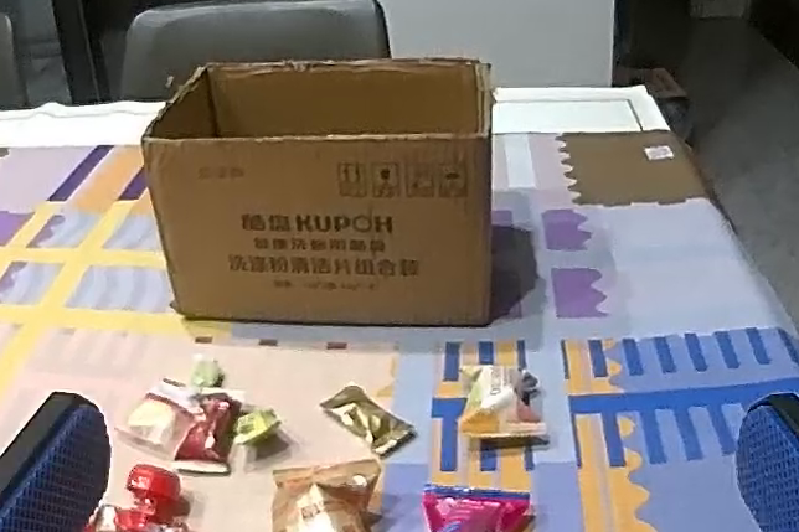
**Question:** What's the box near column 312, row 192's width, in metres? Round it. Number only.
**Answer:** 0.23

**Question:** Between the gold foil packet near column 352, row 411 and the box near column 312, row 192, what's the distance, in metres? Round it. Number only.
**Answer:** 0.14

**Question:** what is distance of the gold foil packet near column 352, row 411 to the camera
(in metres) Round it. Number only.
**Answer:** 0.46

**Question:** The box near column 312, row 192 — depth, in metres? Round it. Number only.
**Answer:** 0.49

